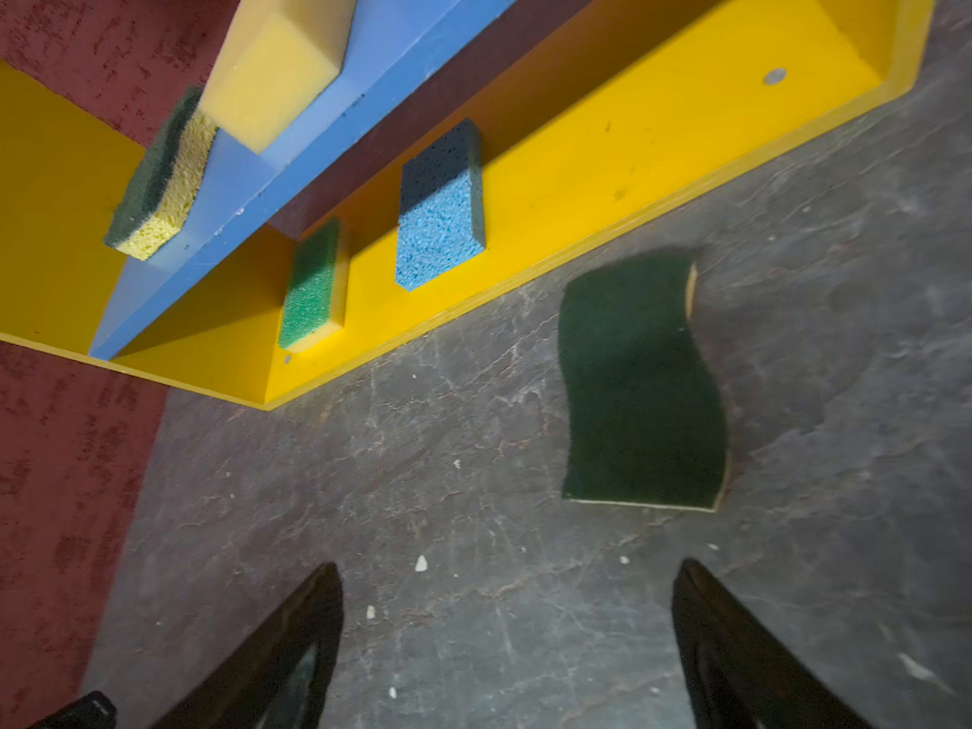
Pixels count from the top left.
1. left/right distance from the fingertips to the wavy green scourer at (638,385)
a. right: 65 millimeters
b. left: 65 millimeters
a
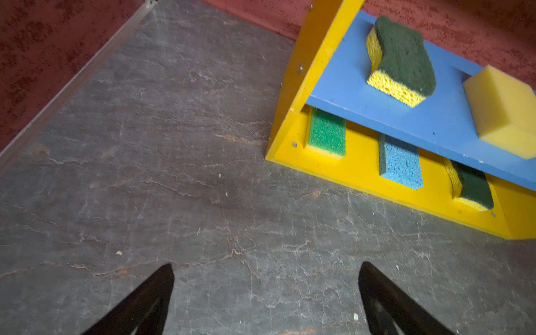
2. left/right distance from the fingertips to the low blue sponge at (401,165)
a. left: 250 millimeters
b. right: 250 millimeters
b
